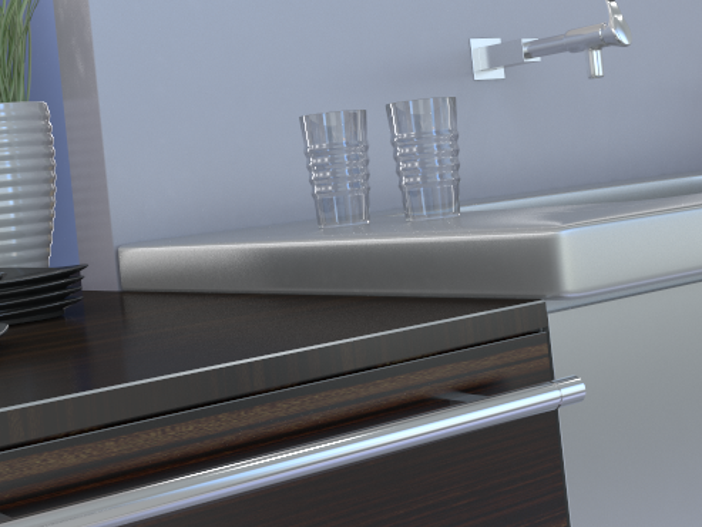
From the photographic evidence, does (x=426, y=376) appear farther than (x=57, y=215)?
No

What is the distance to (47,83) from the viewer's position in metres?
8.23

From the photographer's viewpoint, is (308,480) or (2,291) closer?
(308,480)

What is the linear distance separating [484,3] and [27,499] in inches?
53.0

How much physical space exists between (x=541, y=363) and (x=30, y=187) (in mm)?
857

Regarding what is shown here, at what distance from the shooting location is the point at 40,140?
5.26 feet

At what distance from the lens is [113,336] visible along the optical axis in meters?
1.01

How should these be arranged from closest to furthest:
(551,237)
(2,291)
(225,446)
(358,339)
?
(225,446), (358,339), (551,237), (2,291)

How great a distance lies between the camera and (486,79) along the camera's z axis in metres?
1.89

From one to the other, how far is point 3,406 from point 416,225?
0.53m

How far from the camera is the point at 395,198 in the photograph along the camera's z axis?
178cm

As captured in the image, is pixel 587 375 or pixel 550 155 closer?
pixel 587 375

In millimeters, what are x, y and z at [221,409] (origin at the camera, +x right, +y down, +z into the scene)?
(-80, 89, 787)

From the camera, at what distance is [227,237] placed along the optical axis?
4.50ft

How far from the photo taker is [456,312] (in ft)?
3.06

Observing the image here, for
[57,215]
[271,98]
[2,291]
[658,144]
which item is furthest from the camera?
[57,215]

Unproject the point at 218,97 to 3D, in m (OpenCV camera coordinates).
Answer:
(-0.17, -0.21, 1.61)

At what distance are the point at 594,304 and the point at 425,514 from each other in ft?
0.74

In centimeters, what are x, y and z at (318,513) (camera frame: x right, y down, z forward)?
(-2, 16, 83)

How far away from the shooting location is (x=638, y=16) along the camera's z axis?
2103 mm

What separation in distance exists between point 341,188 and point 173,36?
1.33ft

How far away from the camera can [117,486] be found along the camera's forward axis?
29.3 inches

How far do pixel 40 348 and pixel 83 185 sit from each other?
24.0 inches
